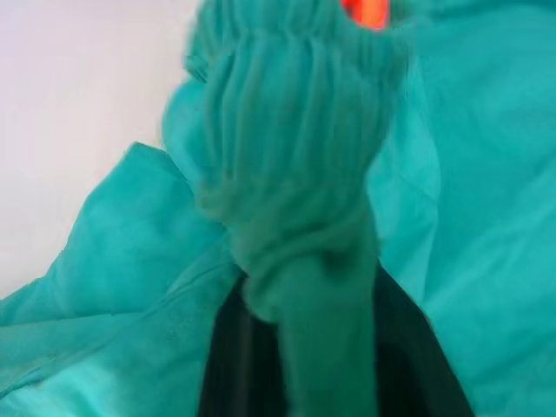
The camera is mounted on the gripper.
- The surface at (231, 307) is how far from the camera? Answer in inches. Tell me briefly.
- Approximately 2.6 in.
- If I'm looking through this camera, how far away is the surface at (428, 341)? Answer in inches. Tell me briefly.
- Its depth is about 2.5 in.
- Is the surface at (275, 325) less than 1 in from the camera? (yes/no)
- No.
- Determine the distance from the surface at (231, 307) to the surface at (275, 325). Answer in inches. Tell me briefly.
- Around 0.4 in.
